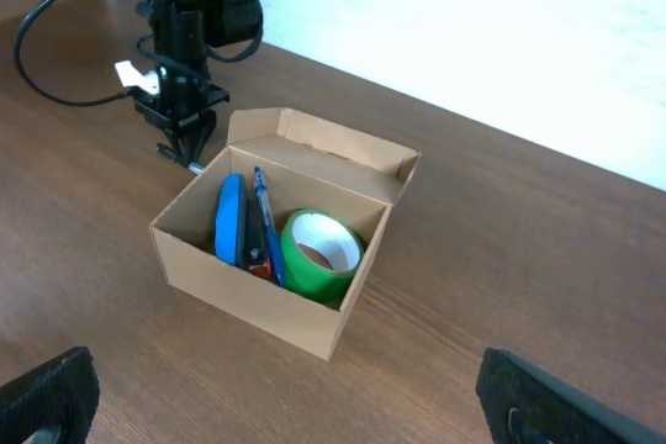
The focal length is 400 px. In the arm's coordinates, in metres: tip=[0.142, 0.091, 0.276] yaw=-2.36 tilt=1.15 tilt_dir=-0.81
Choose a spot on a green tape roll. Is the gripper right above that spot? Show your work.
Green tape roll: at (315, 230)
Where the gripper would land: below the picture
Offset right in the picture: about 0.035 m
Offset up in the picture: about 0.247 m
Picture right, in the arm's axes = (cos(yaw), sin(yaw)) = (cos(-2.36), sin(-2.36)) = (-0.710, -0.704)
Picture up, in the arm's axes = (-sin(yaw), cos(yaw)) = (0.704, -0.710)
Move = offset right * picture right + offset up * picture up = 0.035 * (-0.710, -0.704) + 0.247 * (0.704, -0.710) = (0.149, -0.200) m
Goal = tip + move = (0.142, 0.091) + (0.149, -0.200) = (0.291, -0.109) m
Length of the move = sqrt(0.149^2 + (-0.200)^2) = 0.249 m
Lined up (within 0.02 m)? 0.249 >= 0.02, so no
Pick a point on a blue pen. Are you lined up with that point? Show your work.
Blue pen: at (274, 242)
Where the gripper would land: below the picture
Offset right in the picture: about -0.009 m
Offset up in the picture: about 0.211 m
Picture right, in the arm's axes = (cos(yaw), sin(yaw)) = (cos(-2.36), sin(-2.36)) = (-0.710, -0.704)
Picture up, in the arm's axes = (-sin(yaw), cos(yaw)) = (0.704, -0.710)
Move = offset right * picture right + offset up * picture up = -0.009 * (-0.710, -0.704) + 0.211 * (0.704, -0.710) = (0.155, -0.143) m
Goal = tip + move = (0.142, 0.091) + (0.155, -0.143) = (0.297, -0.052) m
Length of the move = sqrt(0.155^2 + (-0.143)^2) = 0.211 m
Lined up (within 0.02 m)? 0.211 >= 0.02, so no
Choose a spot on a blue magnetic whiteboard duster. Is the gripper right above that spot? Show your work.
Blue magnetic whiteboard duster: at (233, 201)
Where the gripper would land: below the picture
Offset right in the picture: about -0.054 m
Offset up in the picture: about 0.258 m
Picture right, in the arm's axes = (cos(yaw), sin(yaw)) = (cos(-2.36), sin(-2.36)) = (-0.710, -0.704)
Picture up, in the arm's axes = (-sin(yaw), cos(yaw)) = (0.704, -0.710)
Move = offset right * picture right + offset up * picture up = -0.054 * (-0.710, -0.704) + 0.258 * (0.704, -0.710) = (0.220, -0.145) m
Goal = tip + move = (0.142, 0.091) + (0.220, -0.145) = (0.362, -0.054) m
Length of the move = sqrt(0.220^2 + (-0.145)^2) = 0.263 m
Lined up (within 0.02 m)? 0.263 >= 0.02, so no
